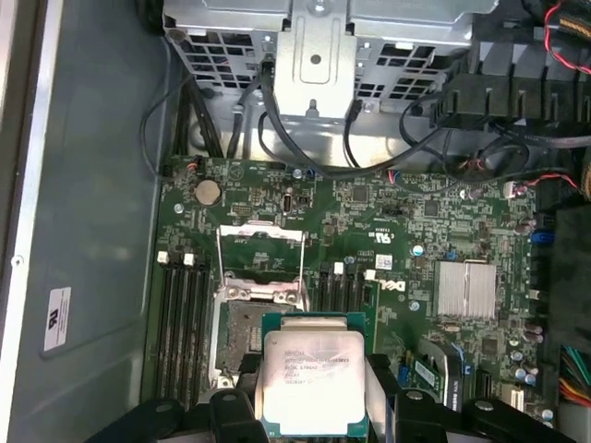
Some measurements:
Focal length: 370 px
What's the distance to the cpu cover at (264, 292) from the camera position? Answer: Depth: 0.285 metres.
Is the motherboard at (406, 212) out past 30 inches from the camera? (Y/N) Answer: N
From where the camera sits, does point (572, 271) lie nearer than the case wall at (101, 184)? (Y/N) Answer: N
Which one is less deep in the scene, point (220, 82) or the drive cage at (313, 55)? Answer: The drive cage at (313, 55) is closer to the camera.
